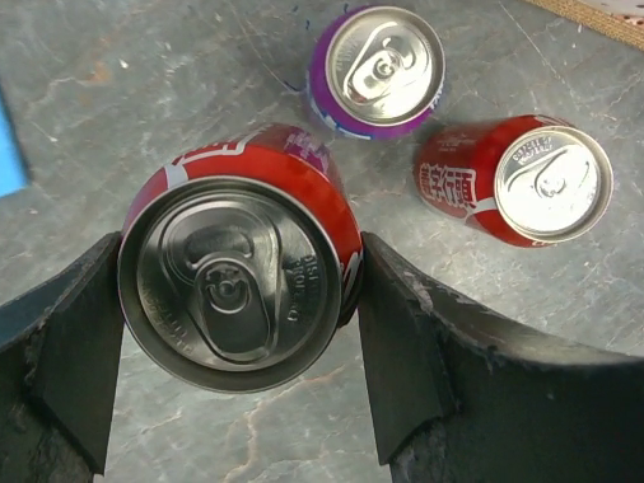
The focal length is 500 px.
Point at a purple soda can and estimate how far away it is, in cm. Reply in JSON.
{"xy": [377, 62], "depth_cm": 22.5}
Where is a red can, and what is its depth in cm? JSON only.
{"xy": [527, 178], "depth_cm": 22.6}
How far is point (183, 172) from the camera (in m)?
0.120
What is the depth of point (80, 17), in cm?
34.1
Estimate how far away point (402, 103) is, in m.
0.227
